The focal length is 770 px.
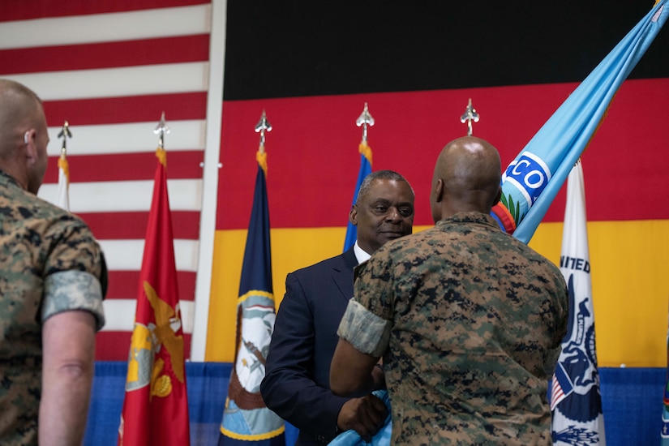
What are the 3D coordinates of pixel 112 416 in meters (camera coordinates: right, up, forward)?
(-1.04, -0.90, 3.61)

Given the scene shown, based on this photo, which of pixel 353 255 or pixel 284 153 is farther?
pixel 284 153

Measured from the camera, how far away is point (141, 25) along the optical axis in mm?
4398

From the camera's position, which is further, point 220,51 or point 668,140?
point 220,51

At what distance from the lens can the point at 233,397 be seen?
318 centimetres

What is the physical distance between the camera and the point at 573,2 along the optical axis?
382 centimetres

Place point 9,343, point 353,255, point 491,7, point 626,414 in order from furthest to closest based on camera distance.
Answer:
point 491,7 > point 626,414 > point 353,255 > point 9,343

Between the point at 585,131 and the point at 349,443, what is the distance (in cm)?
136

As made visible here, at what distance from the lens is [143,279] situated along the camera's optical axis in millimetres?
3375

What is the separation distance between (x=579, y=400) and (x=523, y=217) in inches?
40.4

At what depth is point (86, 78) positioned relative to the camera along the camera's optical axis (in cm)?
440

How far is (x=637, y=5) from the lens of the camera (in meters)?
3.72

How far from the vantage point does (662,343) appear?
11.1 feet

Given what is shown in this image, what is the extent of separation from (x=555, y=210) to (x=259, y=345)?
153 cm

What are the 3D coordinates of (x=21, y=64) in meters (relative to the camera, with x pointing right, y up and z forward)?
(-1.83, 0.93, 4.54)

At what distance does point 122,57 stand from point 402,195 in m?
2.80

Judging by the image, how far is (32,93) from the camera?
1.32 m

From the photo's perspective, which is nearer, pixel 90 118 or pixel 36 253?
pixel 36 253

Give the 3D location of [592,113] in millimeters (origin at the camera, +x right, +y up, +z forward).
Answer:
(827, 350, 2482)

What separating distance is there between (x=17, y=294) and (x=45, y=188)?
10.8 feet

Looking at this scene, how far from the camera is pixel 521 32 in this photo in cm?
386

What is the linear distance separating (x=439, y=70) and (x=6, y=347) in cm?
311

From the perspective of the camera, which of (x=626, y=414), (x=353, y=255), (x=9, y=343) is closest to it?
(x=9, y=343)
